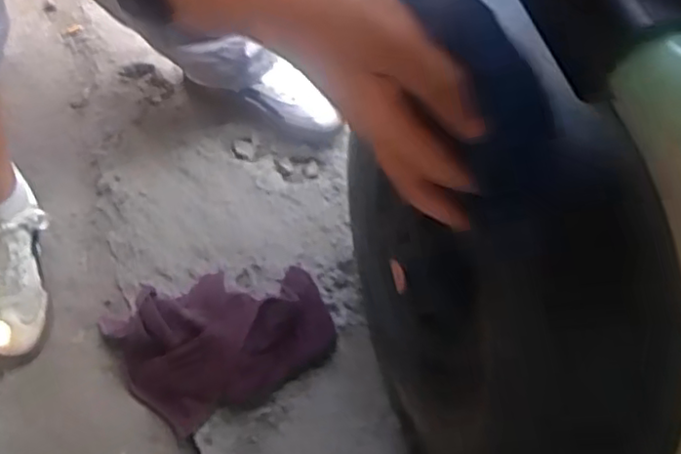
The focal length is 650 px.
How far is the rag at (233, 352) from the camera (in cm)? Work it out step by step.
Opposite edges: (126, 381), (319, 290)
Actual size ≈ 24.8 cm
Apparent size = √((319 − 126)² + (381 − 290)²) = 213 px
Depth = focal length × actual size ÷ apparent size = 650 × 24.8 ÷ 213 = 75.7 cm
